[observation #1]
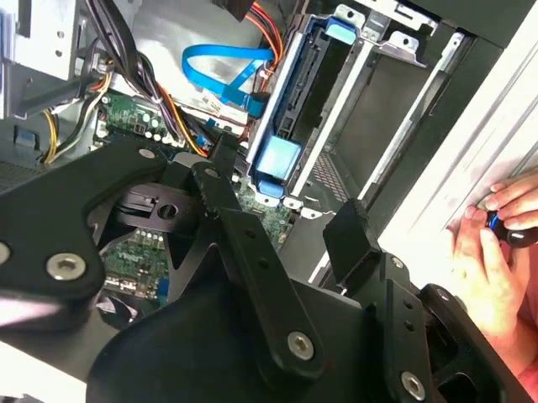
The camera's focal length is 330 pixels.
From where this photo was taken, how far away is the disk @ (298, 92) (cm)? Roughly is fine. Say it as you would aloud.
twenty-one centimetres
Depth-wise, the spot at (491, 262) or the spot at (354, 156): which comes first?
the spot at (354, 156)
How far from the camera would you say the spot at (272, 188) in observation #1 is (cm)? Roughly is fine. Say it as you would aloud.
twenty-three centimetres
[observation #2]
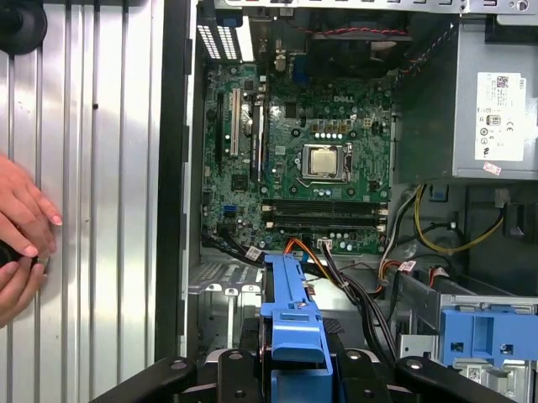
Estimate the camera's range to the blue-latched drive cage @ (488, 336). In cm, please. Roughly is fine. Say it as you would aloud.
twenty-nine centimetres
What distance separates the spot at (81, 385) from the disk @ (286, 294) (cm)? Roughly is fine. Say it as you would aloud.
forty-seven centimetres
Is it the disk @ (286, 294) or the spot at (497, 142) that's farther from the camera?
the spot at (497, 142)
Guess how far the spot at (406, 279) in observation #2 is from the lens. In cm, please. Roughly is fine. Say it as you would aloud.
thirty-six centimetres
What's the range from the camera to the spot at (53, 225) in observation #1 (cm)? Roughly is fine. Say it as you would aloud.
seven centimetres
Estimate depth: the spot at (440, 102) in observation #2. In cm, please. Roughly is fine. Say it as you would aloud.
thirty-two centimetres
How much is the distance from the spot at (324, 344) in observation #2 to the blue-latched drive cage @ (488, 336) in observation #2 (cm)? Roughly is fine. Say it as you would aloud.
twenty-six centimetres
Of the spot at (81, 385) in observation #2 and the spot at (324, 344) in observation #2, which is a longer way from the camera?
the spot at (81, 385) in observation #2
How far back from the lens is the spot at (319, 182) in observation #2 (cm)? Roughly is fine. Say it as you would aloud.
forty-three centimetres
